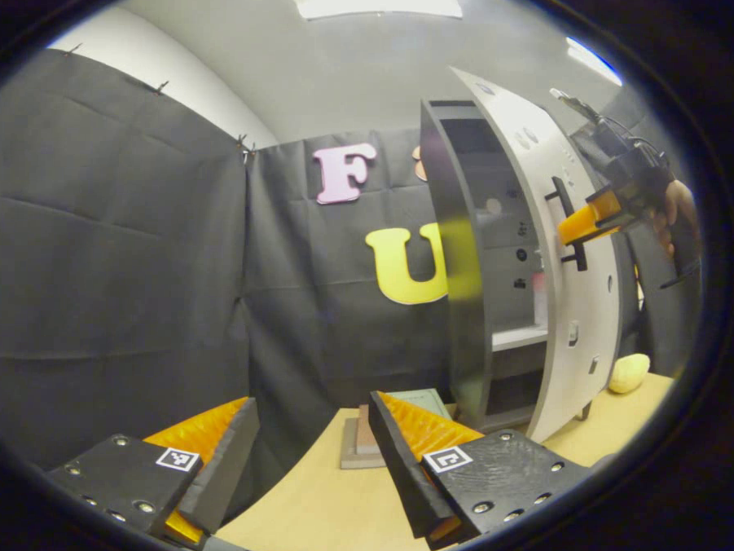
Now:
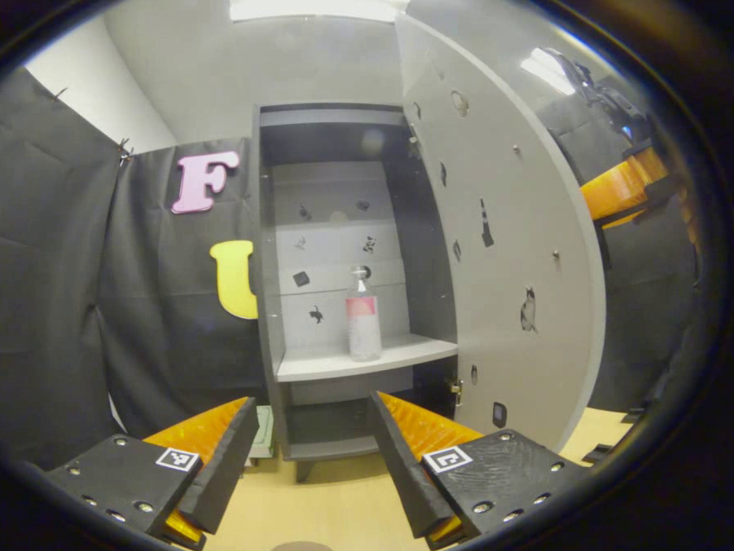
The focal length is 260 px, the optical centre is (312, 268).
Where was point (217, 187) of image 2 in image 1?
[360, 177]
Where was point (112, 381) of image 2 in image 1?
[255, 374]
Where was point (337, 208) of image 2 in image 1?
[491, 195]
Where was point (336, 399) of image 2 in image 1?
[497, 383]
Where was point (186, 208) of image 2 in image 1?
[333, 198]
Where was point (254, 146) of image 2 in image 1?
[440, 131]
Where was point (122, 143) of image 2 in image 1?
[240, 138]
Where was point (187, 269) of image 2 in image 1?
[342, 257]
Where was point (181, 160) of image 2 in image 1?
[315, 153]
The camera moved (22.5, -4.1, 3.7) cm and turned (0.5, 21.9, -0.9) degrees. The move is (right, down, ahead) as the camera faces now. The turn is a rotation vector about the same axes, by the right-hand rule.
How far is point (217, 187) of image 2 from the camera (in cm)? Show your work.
Same point in image 1: (360, 177)
Lens distortion: too large to triangulate
Depth by eye ≈ 105.6 cm
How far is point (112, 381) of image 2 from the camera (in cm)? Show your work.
Same point in image 1: (255, 374)
Lens distortion: too large to triangulate
Depth by eye ≈ 74.1 cm
